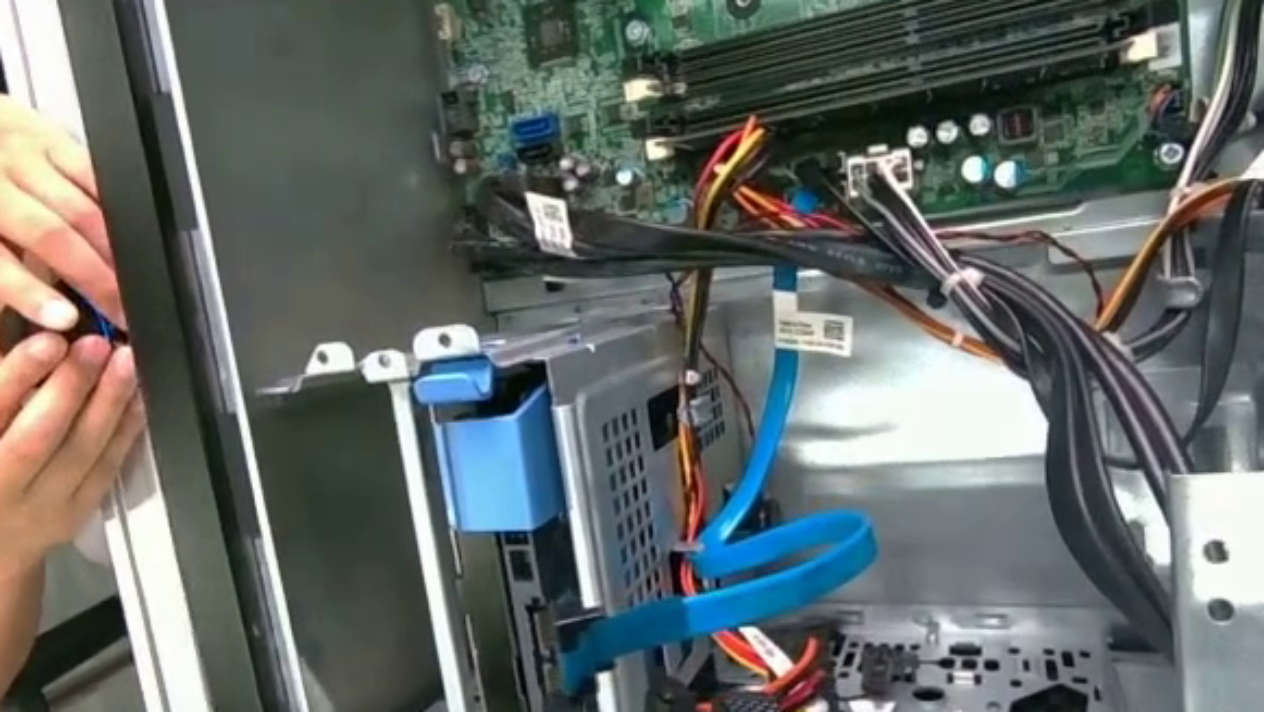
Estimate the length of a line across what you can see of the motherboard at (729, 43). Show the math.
Real size: about 24.8 cm
Edges: (442, 43), (1184, 43)
Apparent size = 1184 - 442 = 742 px
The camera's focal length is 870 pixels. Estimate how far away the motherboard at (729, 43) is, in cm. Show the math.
Depth = focal length * real size / apparent size = 870 * 24.8 / 742 = 29.1 cm
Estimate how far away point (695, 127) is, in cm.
29.7
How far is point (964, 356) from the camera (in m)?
0.297
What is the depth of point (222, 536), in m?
0.212
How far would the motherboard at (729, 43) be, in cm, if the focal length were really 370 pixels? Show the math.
Depth = focal length * real size / apparent size = 370 * 24.8 / 742 = 12.4 cm
